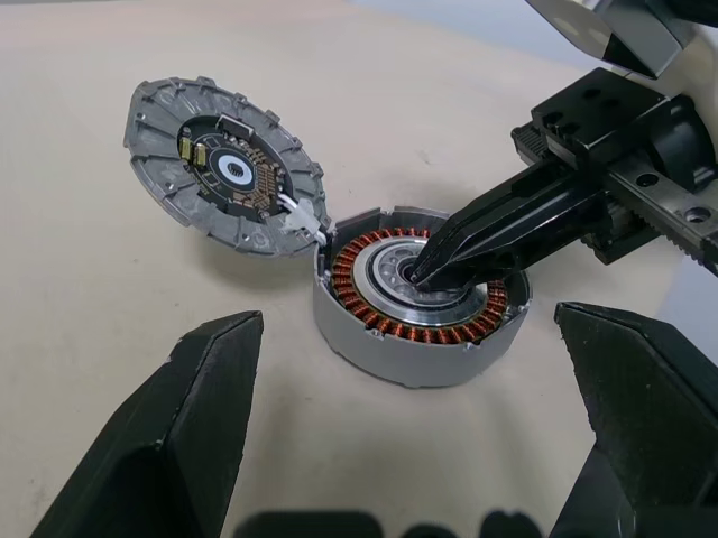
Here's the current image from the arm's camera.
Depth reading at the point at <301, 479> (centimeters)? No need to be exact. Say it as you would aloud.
fourteen centimetres
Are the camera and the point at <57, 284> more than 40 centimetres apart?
no
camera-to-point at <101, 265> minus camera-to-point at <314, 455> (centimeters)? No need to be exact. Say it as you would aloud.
four centimetres
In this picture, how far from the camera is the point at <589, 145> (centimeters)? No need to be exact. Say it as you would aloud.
fourteen centimetres
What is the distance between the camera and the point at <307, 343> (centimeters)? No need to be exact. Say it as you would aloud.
eighteen centimetres
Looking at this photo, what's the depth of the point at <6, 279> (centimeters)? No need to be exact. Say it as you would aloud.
eighteen centimetres
